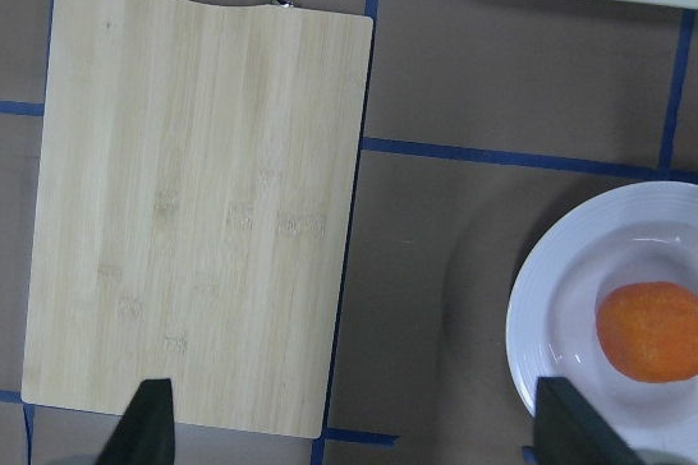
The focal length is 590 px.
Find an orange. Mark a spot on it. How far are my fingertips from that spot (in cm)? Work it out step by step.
Where the fingertips would meet: at (348, 393), depth ≈ 16.0 cm
Orange: at (652, 325), depth ≈ 40.7 cm
Ahead = object depth - fingertip depth = 40.7 - 16.0 = 24.7 cm
Right of the fingertips ≈ 22.8 cm
Down from the fingertips ≈ 4.2 cm
Distance = sqrt(ahead^2 + right^2 + down^2) = sqrt(24.7^2 + 22.8^2 + 4.2^2) = 33.9 cm
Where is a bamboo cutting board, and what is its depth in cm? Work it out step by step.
Location: (201, 121)
Edge pixels: (38, 191), (346, 228)
Size in the image = sqrt((346 - 38)^2 + (228 - 191)^2) = 310 px
True size ≈ 24.2 cm
Depth = focal length * true size / size in the image = 590 * 24.2 / 310 = 46.1 cm
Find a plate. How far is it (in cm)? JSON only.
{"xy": [644, 230], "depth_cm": 44.6}
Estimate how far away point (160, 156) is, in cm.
45.8
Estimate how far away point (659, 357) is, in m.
0.401
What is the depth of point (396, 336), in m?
0.481
